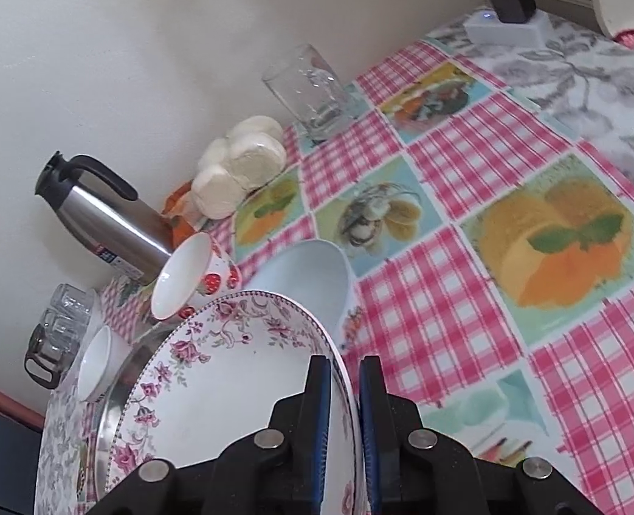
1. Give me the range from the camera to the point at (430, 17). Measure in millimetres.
510 millimetres
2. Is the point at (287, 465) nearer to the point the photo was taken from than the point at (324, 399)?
yes
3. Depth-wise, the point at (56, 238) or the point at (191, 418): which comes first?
the point at (191, 418)
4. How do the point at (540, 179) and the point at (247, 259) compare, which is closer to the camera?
the point at (540, 179)
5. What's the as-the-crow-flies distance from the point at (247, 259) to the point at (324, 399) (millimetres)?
355 millimetres
